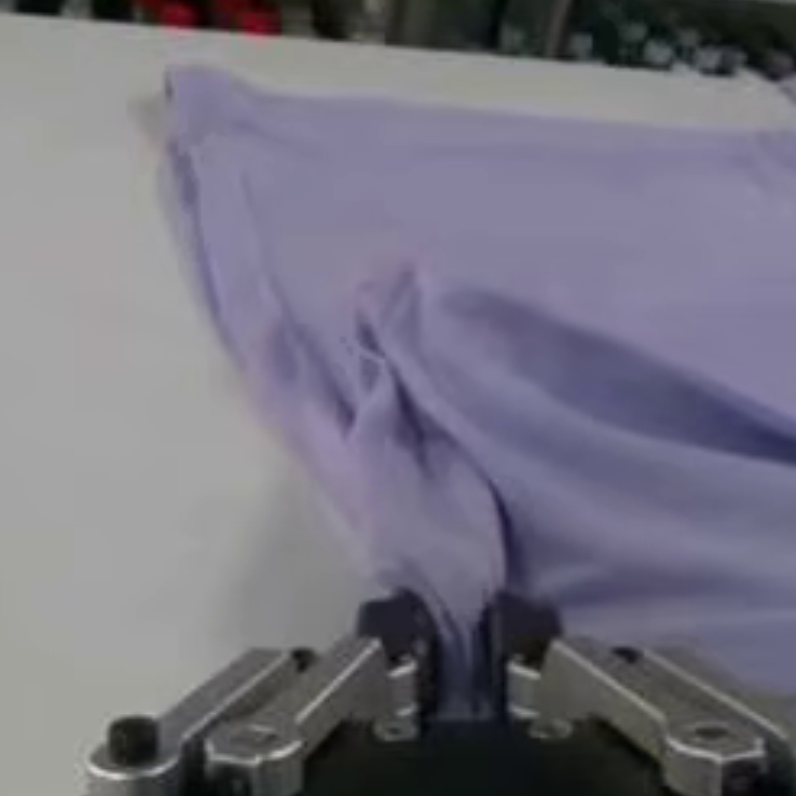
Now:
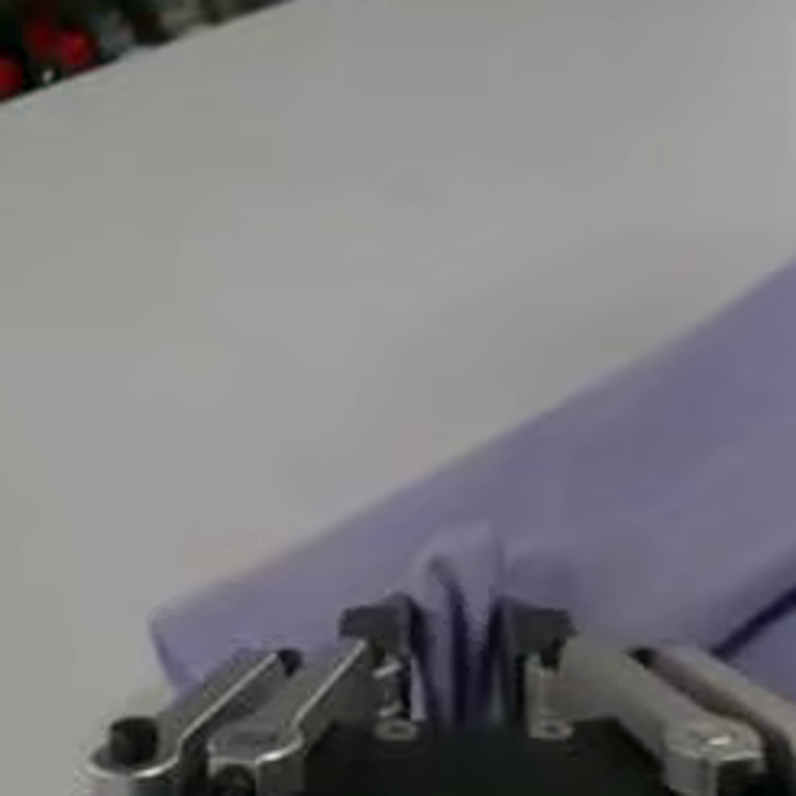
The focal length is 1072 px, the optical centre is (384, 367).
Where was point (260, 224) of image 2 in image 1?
[455, 263]
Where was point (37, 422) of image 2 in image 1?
[136, 370]
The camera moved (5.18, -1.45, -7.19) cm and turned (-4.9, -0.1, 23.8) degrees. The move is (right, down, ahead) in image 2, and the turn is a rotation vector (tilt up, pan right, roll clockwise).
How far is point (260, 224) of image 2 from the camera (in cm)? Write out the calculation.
Match in image 1: (455, 263)
Lens distortion: small
Corrected for the turn = (455, 263) rotated by (4.9, 0.1, -23.8) degrees = (390, 151)
Parallax in x = 390 - 260 = 130 px
Pixels from centre = 390 - 384 = 6 px
Depth = (focal length · move right - pixels from centre · move ahead) / parallax = (1072 · 5.18 - 6 · (-7.19)) / 130 = (5552.96 - (-43.14)) / 130 = 5596.1 / 130 = 43.0 cm
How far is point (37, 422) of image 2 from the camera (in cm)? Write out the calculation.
Match in image 1: (136, 370)
Lens distortion: small
Corrected for the turn = (136, 370) rotated by (4.9, 0.1, -23.8) degrees = (142, 380)
Parallax in x = 142 - 37 = 105 px
Pixels from centre = 142 - 384 = -242 px
Depth = (focal length · move right - pixels from centre · move ahead) / parallax = (1072 · 5.18 - (-242) · (-7.19)) / 105 = (5552.96 - 1739.98) / 105 = 3812.98 / 105 = 36.3 cm
